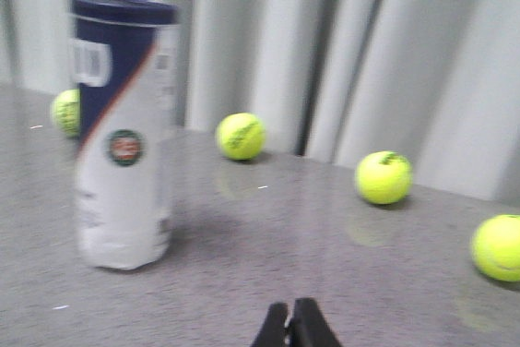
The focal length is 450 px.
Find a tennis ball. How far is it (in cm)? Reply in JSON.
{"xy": [509, 244], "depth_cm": 42.8}
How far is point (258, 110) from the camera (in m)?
0.70
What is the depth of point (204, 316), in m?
0.36
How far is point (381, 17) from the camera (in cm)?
58.3
